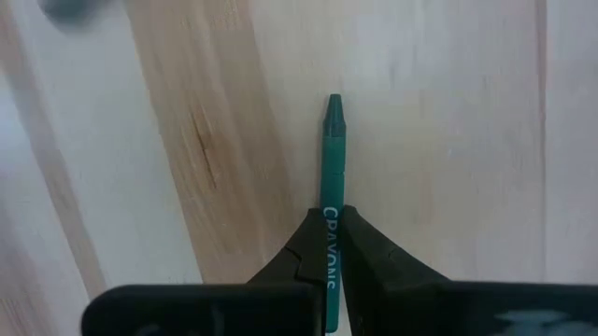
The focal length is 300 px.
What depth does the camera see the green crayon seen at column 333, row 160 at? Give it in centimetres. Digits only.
9.9
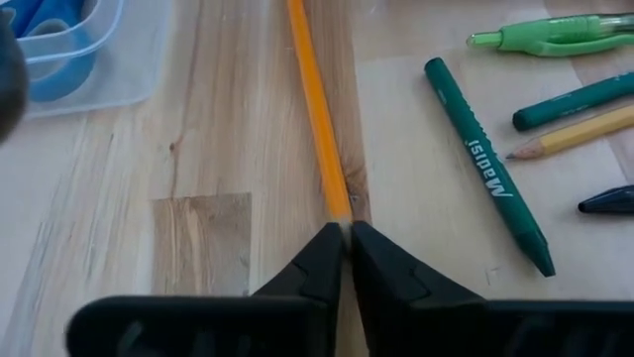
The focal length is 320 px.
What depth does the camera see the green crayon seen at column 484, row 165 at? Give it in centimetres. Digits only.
11.1
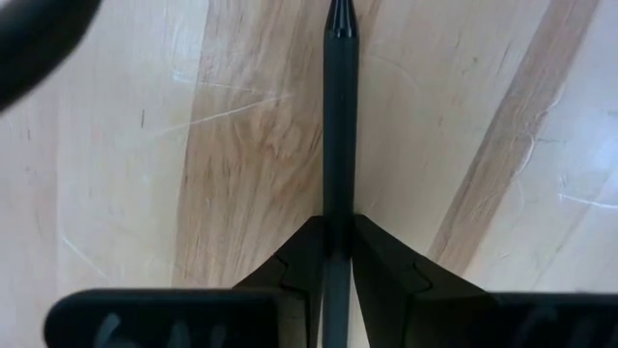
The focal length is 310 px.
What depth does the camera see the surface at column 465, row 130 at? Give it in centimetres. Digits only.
9.5
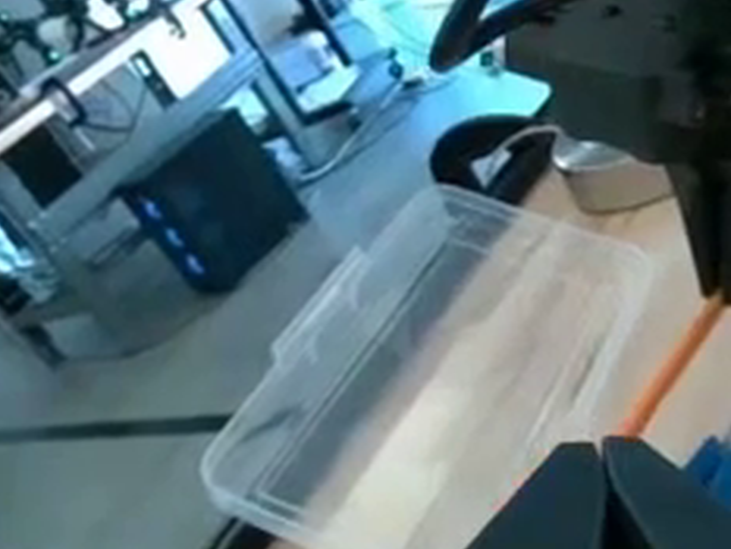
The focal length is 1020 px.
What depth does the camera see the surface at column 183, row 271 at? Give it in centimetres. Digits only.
350.4
